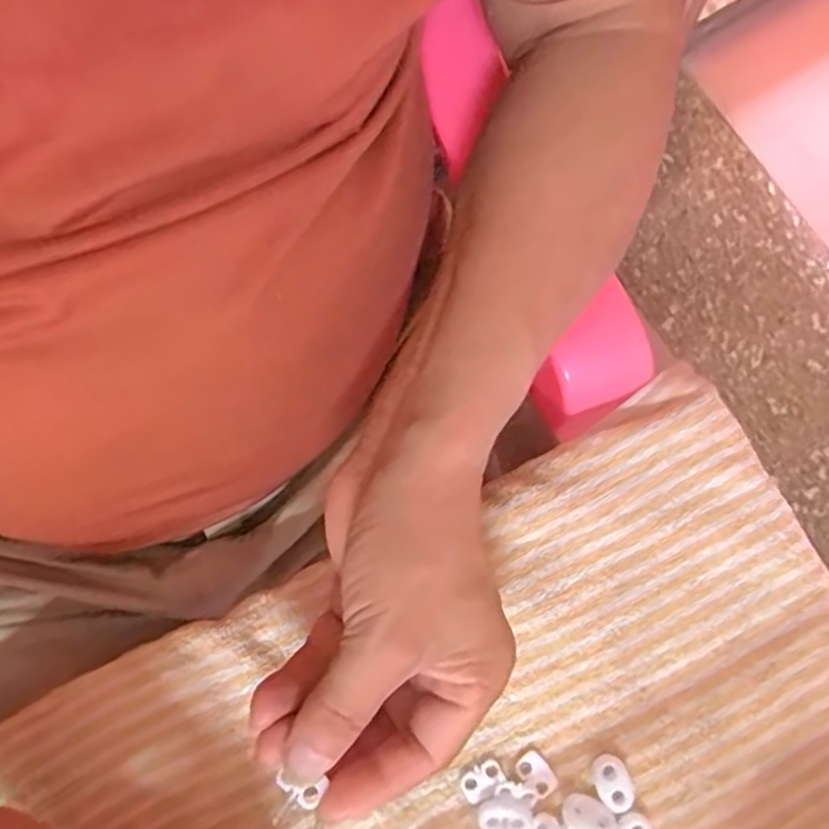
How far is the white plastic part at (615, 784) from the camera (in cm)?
29.1
